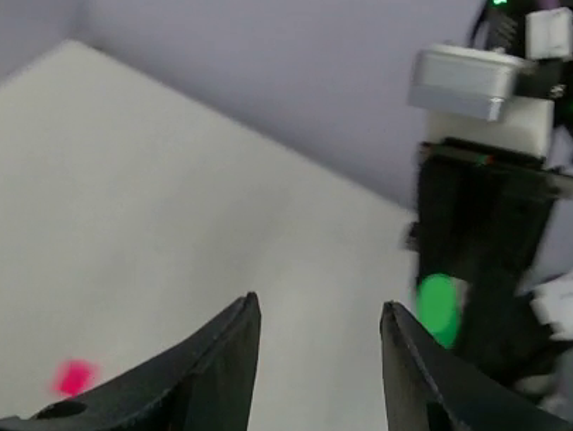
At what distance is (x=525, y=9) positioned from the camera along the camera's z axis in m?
0.27

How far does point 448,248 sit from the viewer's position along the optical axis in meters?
0.28

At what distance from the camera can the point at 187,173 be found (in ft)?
2.60

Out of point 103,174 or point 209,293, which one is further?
point 103,174

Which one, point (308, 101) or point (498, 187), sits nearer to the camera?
point (498, 187)

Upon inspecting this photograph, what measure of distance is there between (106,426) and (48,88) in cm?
82.1

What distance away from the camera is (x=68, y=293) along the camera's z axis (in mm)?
604

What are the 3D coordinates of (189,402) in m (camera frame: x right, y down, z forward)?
(-0.015, 0.028, 0.084)

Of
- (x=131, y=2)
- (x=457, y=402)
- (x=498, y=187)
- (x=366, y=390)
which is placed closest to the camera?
(x=457, y=402)

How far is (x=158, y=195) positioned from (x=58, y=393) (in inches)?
11.52

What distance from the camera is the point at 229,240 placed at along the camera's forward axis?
736 millimetres

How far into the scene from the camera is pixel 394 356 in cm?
11.3

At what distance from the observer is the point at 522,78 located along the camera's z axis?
8.82 inches

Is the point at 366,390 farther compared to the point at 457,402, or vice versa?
the point at 366,390

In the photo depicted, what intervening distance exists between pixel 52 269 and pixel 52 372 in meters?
0.12

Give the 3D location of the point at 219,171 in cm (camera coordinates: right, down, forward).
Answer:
(-9.5, -6.2, 81.9)

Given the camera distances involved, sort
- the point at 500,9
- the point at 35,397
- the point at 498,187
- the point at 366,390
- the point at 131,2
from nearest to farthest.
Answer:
the point at 498,187 < the point at 500,9 < the point at 35,397 < the point at 366,390 < the point at 131,2

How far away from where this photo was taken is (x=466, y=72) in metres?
0.22

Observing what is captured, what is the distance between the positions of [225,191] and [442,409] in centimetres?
73.2

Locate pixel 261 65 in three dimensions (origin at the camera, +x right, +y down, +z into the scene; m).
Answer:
(-0.036, -0.228, 0.865)

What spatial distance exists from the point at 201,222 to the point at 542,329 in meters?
0.44

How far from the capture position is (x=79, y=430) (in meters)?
0.06

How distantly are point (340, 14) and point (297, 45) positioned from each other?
8.2 centimetres
